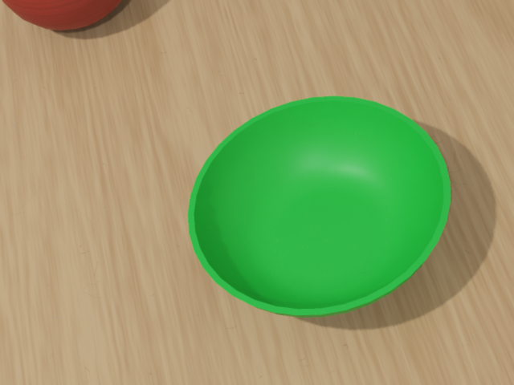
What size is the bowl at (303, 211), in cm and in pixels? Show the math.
Physical span ≈ 11.8 cm
Opposite edges: (194, 248), (445, 165)
Apparent span = √((445 − 194)² + (248 − 165)²) = 264 px
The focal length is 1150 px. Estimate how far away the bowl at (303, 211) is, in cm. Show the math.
Depth = focal length × physical span ÷ apparent span = 1150 × 11.8 ÷ 264 = 51.4 cm
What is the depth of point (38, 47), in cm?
65.7
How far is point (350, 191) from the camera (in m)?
0.550
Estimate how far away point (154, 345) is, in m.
0.528
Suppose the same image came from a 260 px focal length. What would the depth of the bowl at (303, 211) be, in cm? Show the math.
Depth = focal length × physical span ÷ apparent span = 260 × 11.8 ÷ 264 = 11.6 cm
